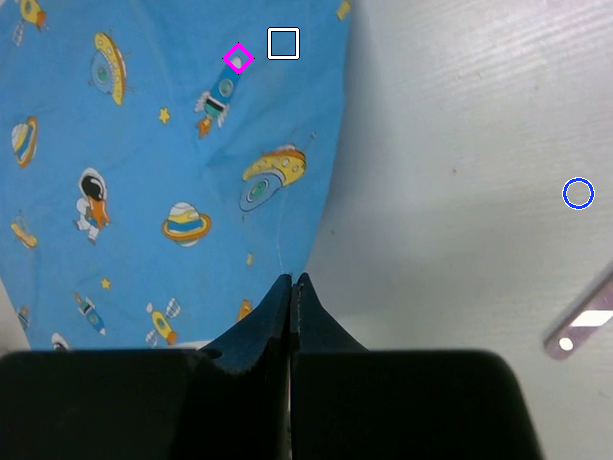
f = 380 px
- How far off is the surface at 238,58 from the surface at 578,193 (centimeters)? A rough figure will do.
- 21 cm.
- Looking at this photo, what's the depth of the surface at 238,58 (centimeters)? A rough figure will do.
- 24 cm.
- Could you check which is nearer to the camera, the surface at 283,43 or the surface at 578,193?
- The surface at 578,193.
